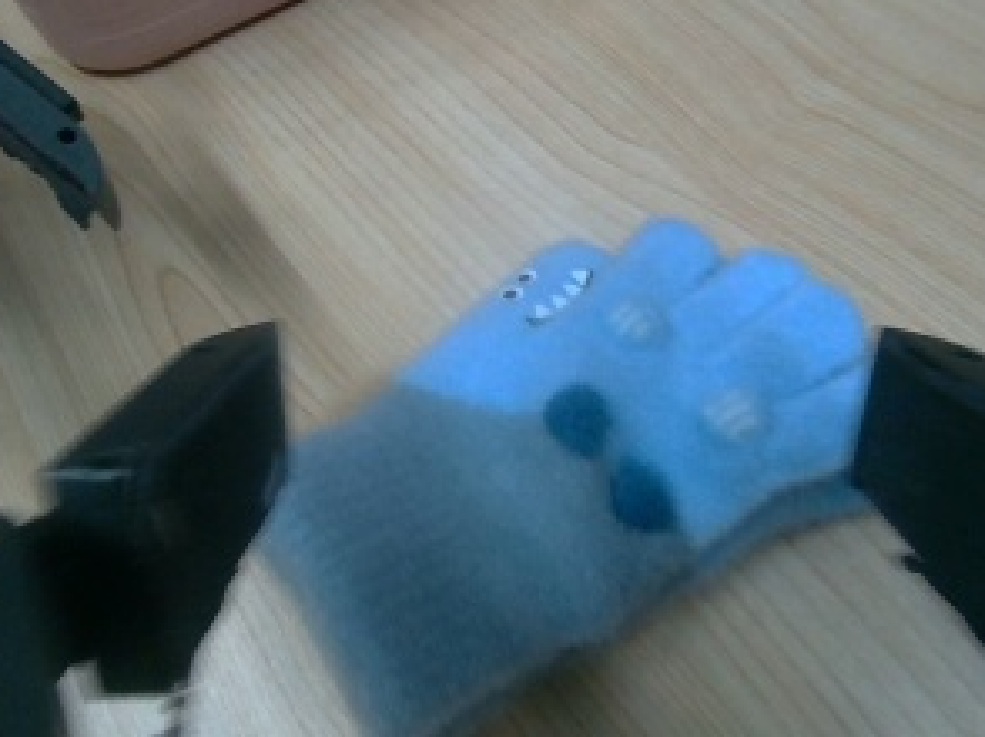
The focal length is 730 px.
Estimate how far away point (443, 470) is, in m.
0.136
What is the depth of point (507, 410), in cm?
14.6
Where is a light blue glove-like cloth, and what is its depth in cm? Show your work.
Position in the image: (614, 430)
Edge pixels: (303, 603), (847, 298)
Size in pixels = √((847 − 303)² + (603 − 298)²) = 624 px
Real size ≈ 12.8 cm
Depth = focal length × real size / size in pixels = 730 × 12.8 / 624 = 15.0 cm
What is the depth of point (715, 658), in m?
0.140
